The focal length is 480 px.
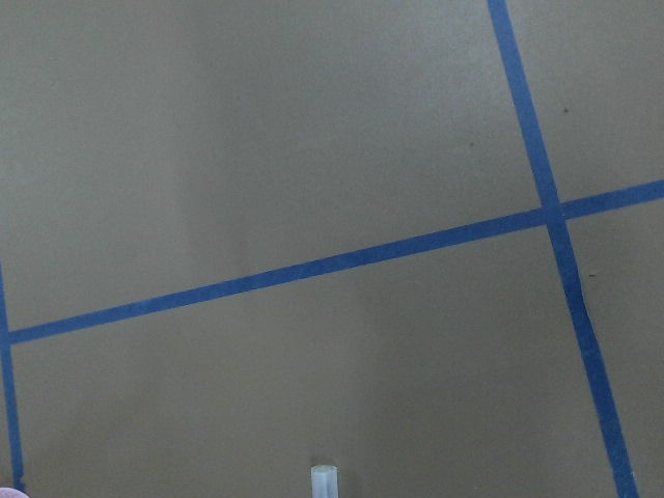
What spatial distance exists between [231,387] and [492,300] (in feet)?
0.569

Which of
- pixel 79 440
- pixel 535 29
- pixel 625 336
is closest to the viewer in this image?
pixel 625 336

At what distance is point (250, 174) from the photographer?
0.322m

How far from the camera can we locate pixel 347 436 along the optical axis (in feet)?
0.956

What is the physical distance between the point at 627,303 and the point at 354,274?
0.152 metres

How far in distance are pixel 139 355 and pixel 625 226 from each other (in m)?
0.315

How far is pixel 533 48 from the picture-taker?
282mm

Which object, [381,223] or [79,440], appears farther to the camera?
[79,440]

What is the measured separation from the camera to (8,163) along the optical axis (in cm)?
37.6

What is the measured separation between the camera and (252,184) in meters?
0.321

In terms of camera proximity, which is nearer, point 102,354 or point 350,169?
point 350,169

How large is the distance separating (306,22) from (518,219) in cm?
18.9

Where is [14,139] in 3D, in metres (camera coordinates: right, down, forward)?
(-0.251, -0.085, 0.376)

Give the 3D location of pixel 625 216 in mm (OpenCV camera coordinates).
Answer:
(161, -17, 263)

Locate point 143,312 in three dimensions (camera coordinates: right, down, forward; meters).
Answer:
(-0.132, 0.046, 0.334)

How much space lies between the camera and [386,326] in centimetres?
29.1

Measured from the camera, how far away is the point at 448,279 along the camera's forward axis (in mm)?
284

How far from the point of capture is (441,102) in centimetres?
29.3

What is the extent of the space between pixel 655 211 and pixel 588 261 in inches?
1.72

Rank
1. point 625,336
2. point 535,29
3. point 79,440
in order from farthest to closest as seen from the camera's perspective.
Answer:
point 79,440, point 535,29, point 625,336

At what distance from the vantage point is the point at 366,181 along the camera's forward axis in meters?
0.301

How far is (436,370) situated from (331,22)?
9.14 inches

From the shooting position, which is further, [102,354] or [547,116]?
[102,354]
